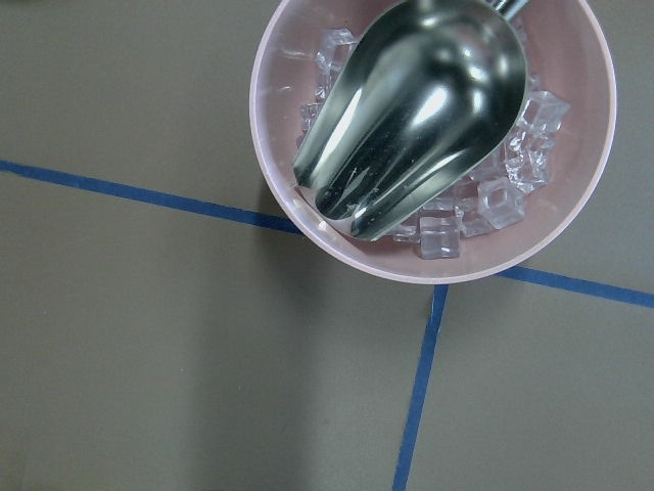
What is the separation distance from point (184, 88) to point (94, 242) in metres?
0.137

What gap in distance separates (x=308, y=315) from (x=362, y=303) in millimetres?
42

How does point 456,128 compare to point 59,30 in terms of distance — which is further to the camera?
point 59,30

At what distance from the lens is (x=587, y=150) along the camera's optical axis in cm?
27.1

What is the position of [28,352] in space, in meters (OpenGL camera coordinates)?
(-0.232, -0.084, -0.364)

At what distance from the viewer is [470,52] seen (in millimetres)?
260

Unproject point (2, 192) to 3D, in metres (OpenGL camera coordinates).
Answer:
(-0.253, 0.040, -0.366)

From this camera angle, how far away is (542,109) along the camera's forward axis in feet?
0.966

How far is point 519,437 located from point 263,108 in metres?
0.293

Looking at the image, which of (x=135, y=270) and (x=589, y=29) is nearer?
(x=589, y=29)

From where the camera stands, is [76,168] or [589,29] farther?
[76,168]

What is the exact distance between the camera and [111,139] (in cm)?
36.2

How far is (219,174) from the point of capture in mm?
358

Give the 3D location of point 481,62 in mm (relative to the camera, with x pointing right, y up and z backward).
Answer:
(85, 100, -260)

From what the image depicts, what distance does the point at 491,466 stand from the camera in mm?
348

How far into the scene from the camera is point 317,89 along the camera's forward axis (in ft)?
1.039

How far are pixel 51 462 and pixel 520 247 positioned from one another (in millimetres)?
376

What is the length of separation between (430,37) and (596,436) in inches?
11.89

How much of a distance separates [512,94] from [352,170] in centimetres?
9.8

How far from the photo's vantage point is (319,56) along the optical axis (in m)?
0.314

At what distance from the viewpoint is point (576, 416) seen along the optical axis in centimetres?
34.5
